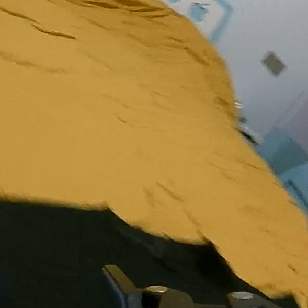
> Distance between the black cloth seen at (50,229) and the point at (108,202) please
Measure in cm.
16.0 cm.
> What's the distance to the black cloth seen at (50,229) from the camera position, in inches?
12.9 in.
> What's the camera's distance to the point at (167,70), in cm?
152.6 cm.
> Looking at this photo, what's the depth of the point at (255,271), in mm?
625 mm.
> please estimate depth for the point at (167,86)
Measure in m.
1.317 m.
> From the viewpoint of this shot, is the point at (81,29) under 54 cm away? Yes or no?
No.
